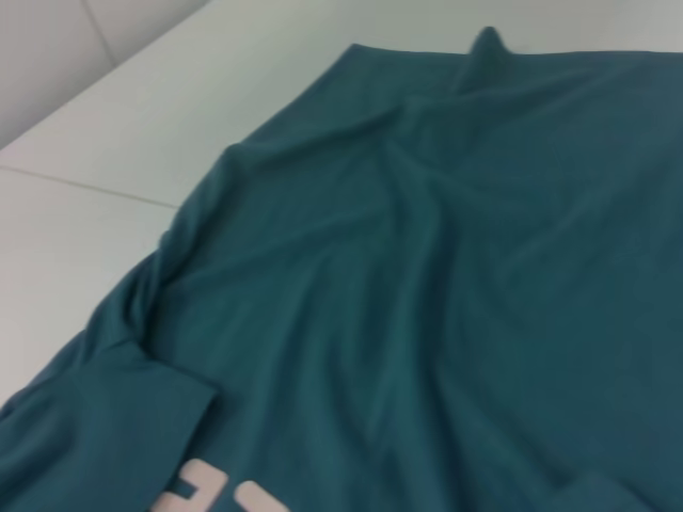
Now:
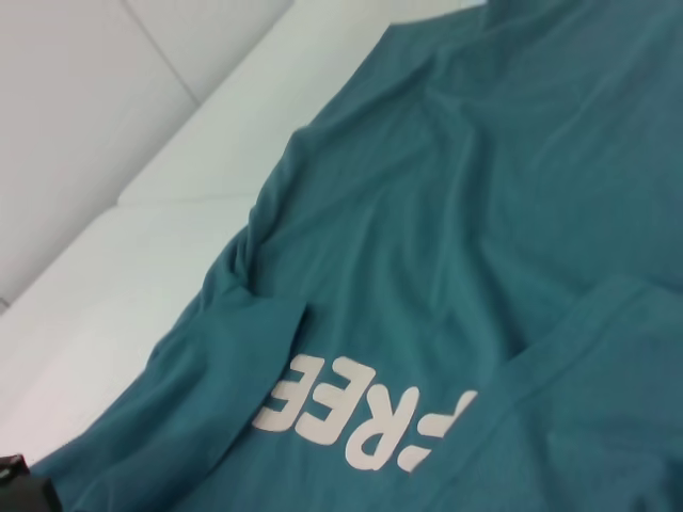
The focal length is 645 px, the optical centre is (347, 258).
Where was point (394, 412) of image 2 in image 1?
out of view
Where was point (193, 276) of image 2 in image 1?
[74, 299]
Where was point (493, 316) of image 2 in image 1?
[446, 481]
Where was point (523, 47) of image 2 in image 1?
[501, 123]
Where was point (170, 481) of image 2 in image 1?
out of view
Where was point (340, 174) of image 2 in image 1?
[276, 216]
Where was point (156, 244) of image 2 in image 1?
[33, 238]
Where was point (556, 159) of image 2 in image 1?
[530, 280]
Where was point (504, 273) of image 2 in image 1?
[461, 420]
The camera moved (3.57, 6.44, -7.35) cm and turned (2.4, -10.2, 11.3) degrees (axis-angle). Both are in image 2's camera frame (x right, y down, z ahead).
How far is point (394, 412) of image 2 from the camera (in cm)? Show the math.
Same point in image 1: out of view, so can't triangulate
Depth ≈ 34.1 cm
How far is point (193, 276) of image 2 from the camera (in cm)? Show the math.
Same point in image 1: (74, 299)
Lens distortion: small
Without the rotation = (74, 299) rotated by (-2.4, 10.2, -11.3) degrees = (214, 362)
Shift in y = 362 − 276 = 86 px
Pixels from centre = 362 − 258 = 104 px
Depth = (focal length × move down − pixels from centre × move ahead) / shift = (645 × 6.44 − 104 × (-7.35)) / 86 = (4153.8 − (-764.4)) / 86 = 4918.2 / 86 = 57.2 cm
